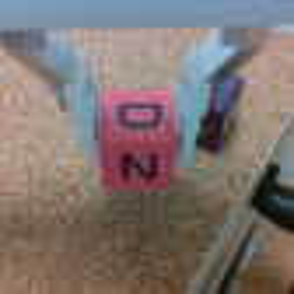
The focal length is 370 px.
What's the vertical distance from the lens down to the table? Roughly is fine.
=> 18 cm
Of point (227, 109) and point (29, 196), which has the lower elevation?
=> point (29, 196)
